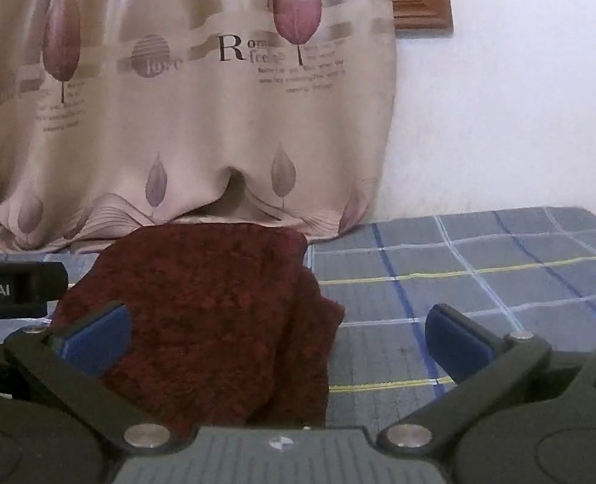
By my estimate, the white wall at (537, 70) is 65.2 centimetres from the camera.
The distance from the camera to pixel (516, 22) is 63.4 centimetres.
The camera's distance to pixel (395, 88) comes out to 68.8 centimetres.
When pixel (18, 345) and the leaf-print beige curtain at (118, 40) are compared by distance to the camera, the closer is pixel (18, 345).
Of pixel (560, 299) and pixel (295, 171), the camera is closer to pixel (560, 299).
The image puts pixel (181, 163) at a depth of 73.7 centimetres.
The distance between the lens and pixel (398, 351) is 41.0 centimetres.
